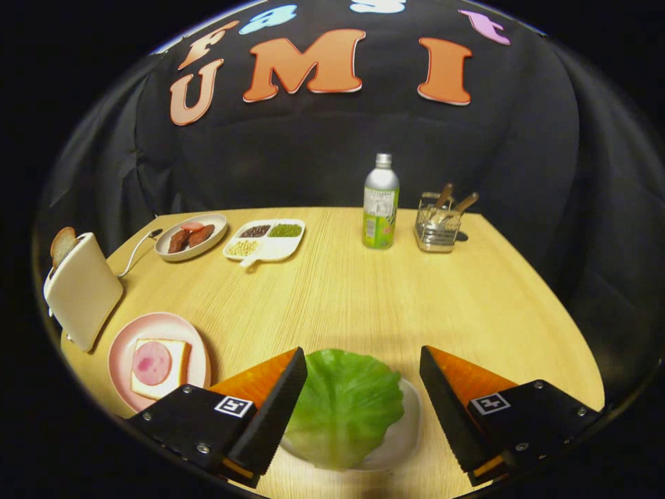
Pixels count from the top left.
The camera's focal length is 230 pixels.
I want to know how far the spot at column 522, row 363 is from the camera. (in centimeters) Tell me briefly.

Close to 17.5 centimeters.

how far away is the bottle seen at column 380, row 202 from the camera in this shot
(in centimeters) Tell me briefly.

About 37.1 centimeters.

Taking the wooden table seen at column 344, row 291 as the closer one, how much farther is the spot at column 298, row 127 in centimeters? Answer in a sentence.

The gap is 24.2 centimeters.

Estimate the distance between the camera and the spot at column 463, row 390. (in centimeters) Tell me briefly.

Estimated at 7.0 centimeters.

